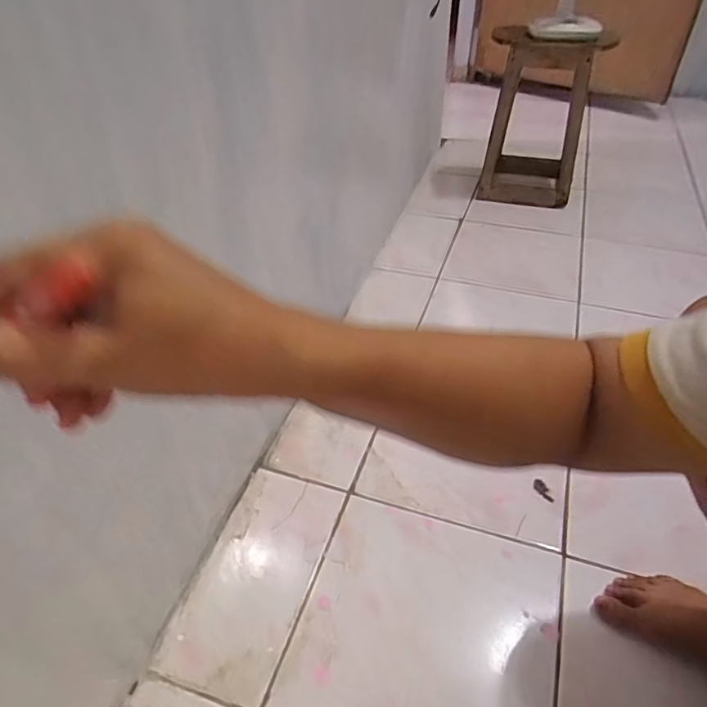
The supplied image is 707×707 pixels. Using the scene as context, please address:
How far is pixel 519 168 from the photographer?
1.575 m

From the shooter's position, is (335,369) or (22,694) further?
(22,694)

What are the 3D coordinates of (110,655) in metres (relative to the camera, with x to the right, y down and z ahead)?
(-0.244, 0.302, 0.546)

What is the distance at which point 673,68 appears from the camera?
2085 millimetres

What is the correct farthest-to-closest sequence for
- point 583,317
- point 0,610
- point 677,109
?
1. point 677,109
2. point 583,317
3. point 0,610

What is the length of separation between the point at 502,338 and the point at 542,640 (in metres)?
0.485

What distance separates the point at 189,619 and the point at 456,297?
2.755 ft

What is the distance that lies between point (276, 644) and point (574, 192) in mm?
1458

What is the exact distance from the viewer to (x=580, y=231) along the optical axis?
1451mm

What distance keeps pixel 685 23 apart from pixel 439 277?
5.084 ft

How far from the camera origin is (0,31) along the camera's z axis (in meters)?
0.316

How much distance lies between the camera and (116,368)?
8.54 inches

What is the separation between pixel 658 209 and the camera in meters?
1.598

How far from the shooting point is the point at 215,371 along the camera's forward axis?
0.753ft

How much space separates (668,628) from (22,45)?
2.672ft

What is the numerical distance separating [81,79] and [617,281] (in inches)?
48.06

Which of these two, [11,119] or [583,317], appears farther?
[583,317]

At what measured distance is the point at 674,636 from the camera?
2.060 ft

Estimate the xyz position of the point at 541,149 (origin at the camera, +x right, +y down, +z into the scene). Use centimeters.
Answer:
(71.3, -77.5, 207.0)

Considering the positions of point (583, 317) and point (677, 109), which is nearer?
point (583, 317)

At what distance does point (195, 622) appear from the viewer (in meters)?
0.660

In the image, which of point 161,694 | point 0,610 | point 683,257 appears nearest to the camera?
point 0,610

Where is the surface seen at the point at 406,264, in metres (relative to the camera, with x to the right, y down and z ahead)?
(0.121, -0.203, 1.246)
